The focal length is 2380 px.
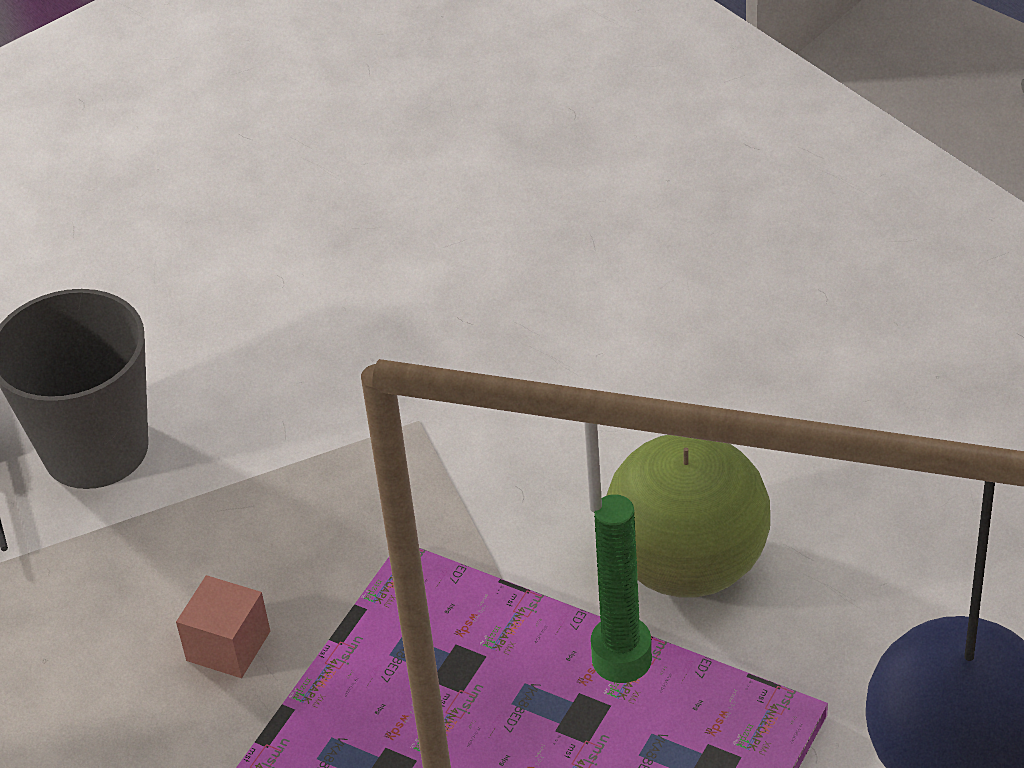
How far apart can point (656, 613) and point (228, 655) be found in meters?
0.216

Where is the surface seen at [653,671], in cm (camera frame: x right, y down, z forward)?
(6.9, 14.1, 116.9)

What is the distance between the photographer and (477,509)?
4.151 feet

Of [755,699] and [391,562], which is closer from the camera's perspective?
[391,562]

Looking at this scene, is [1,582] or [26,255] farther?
[26,255]

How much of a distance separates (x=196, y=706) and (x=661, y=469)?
0.851 feet

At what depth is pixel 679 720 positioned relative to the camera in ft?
3.765

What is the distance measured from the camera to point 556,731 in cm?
114.8

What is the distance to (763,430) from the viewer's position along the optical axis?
643 millimetres

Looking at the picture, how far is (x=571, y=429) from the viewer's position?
1.301m

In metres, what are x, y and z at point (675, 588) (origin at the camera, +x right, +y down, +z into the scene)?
(0.081, 0.101, 1.182)

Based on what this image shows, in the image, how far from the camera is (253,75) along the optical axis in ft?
5.034

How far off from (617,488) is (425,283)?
25.3cm

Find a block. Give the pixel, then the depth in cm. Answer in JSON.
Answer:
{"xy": [223, 626], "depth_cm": 117.9}

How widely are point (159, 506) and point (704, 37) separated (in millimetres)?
493

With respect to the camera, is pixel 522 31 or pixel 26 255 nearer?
pixel 26 255

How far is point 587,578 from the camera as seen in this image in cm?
122.8

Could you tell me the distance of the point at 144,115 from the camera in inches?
59.58
